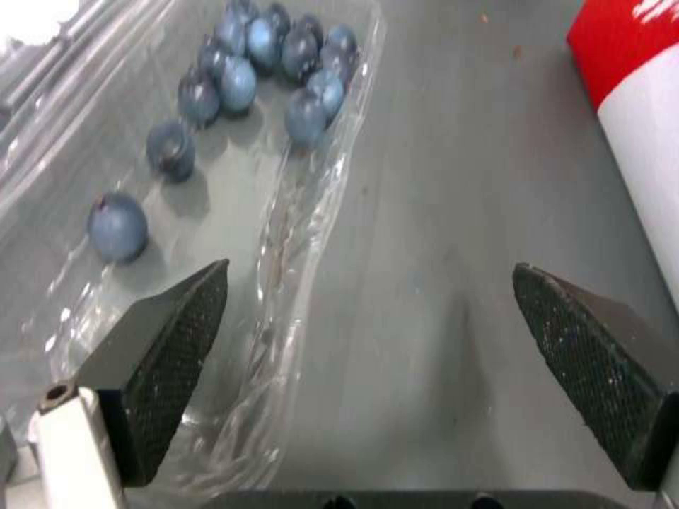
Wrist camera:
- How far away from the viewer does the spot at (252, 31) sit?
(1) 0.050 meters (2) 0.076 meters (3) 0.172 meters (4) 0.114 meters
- (3)
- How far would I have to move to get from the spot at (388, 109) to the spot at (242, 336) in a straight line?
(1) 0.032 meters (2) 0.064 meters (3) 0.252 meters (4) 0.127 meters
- (4)
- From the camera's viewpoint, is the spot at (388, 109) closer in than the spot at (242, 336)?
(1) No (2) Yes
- (1)
